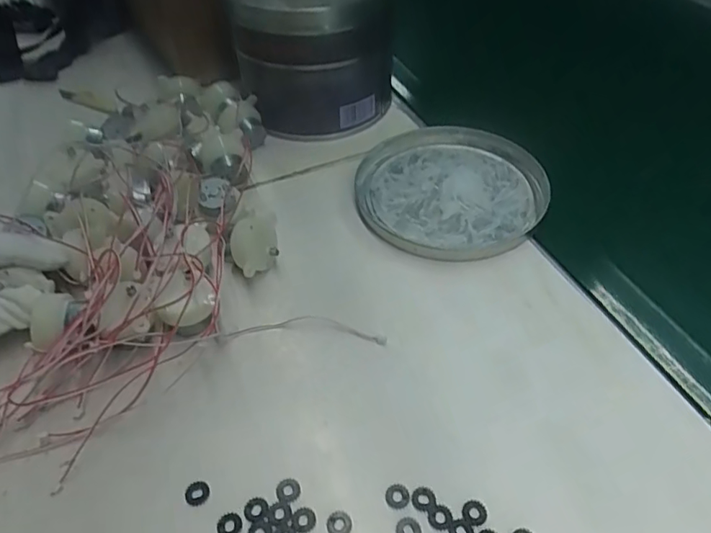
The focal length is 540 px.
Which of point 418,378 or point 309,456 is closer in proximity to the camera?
point 309,456

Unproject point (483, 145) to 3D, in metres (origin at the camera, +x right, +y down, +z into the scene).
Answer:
(0.098, -0.093, 0.418)

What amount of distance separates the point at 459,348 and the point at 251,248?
0.434 ft

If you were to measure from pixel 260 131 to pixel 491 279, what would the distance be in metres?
0.209

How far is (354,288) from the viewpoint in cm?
32.5

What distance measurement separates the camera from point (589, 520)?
0.768ft

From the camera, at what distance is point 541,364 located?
0.284 meters

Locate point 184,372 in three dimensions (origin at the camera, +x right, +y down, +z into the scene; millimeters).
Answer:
(-89, 55, 284)

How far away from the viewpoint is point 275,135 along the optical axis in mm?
424

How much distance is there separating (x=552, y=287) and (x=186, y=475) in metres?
0.225

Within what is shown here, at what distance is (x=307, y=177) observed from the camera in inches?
16.10

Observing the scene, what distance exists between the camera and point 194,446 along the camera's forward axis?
26.0 cm

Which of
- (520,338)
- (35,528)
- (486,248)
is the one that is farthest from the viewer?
(486,248)

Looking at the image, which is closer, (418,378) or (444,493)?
(444,493)

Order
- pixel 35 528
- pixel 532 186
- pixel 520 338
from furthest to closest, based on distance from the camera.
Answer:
pixel 532 186, pixel 520 338, pixel 35 528

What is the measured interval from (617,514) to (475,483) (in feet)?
0.200

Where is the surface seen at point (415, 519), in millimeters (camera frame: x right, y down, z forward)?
(26, 110, 236)

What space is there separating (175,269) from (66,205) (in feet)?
0.300

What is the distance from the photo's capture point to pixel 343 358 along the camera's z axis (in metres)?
0.293

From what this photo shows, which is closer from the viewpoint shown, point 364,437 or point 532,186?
point 364,437

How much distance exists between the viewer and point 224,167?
0.370 metres

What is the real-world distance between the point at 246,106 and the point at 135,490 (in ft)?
0.932

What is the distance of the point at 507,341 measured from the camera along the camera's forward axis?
296mm
